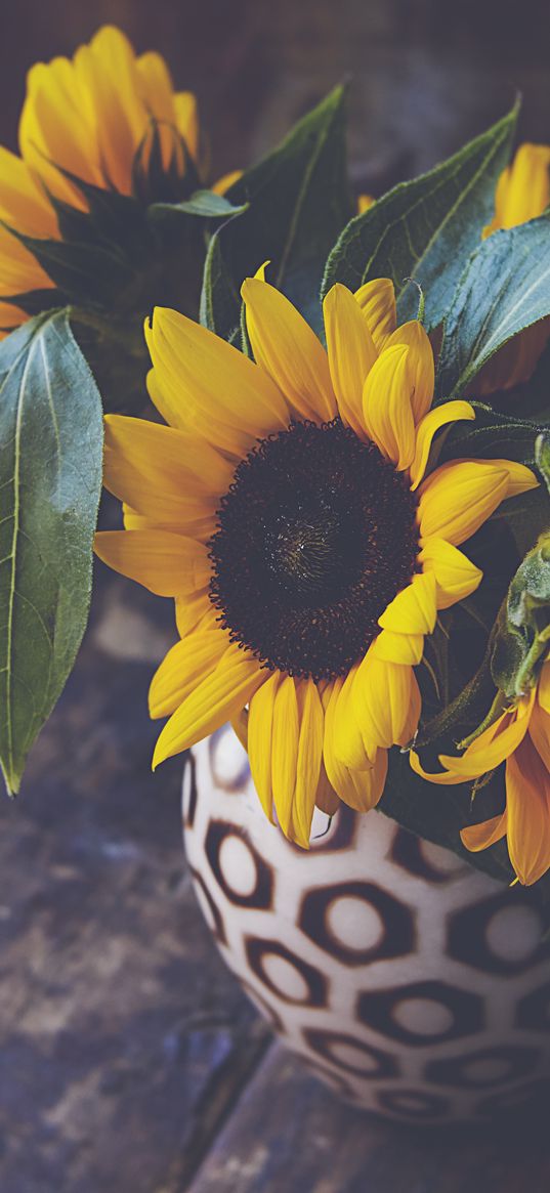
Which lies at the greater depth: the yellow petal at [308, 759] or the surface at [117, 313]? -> The surface at [117, 313].
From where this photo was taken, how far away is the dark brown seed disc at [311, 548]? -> 47.4 cm.
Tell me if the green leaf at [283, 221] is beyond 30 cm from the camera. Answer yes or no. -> Yes.
